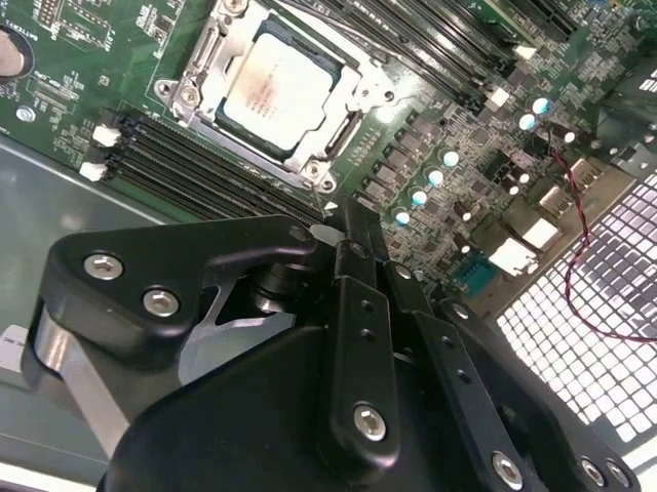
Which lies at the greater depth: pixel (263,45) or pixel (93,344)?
I'd go with pixel (263,45).
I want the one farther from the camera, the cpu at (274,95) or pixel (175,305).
It's the cpu at (274,95).
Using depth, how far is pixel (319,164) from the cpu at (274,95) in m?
~0.042 meters
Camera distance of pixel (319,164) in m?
Depth: 0.215 meters.
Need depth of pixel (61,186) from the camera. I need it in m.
Around 0.210 meters.
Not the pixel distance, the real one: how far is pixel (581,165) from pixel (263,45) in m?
Straight line: 0.173 meters.
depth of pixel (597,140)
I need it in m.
Roughly 0.210 meters.
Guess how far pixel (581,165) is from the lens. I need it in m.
It's 0.213 meters away.
